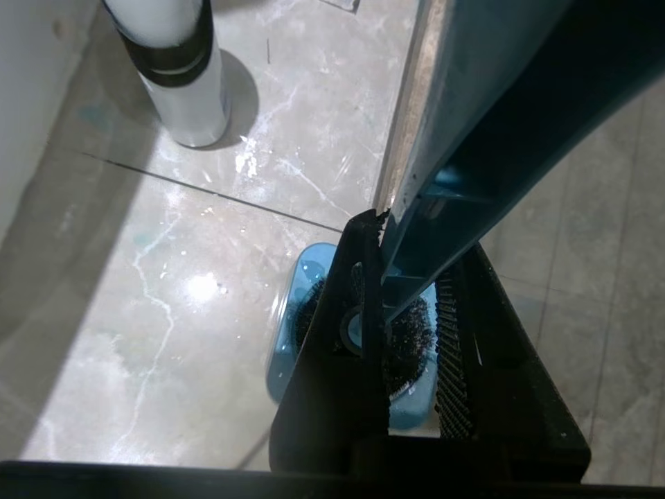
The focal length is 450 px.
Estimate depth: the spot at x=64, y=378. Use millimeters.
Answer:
The spot at x=64, y=378 sits about 404 millimeters away.
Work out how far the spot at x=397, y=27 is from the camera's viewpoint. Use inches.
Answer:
The depth is 19.2 inches.
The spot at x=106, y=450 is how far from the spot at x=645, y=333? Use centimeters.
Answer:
About 55.2 centimeters apart.
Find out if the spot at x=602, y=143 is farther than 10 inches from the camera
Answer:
Yep.
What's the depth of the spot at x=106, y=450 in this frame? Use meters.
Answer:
I'd say 0.401 meters.
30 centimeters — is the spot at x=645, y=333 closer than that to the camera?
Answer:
Nope.
